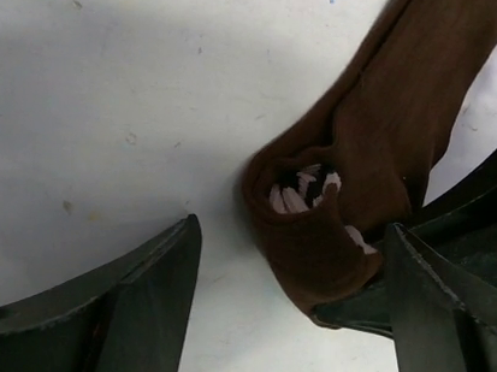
Query: Is the dark brown fabric sock left or right of the gripper, and by how much in cm?
Result: Right by 3.4cm
Query: The dark brown fabric sock — how far ahead of the fingertips along the approach axis in cm?
Result: 6.0cm
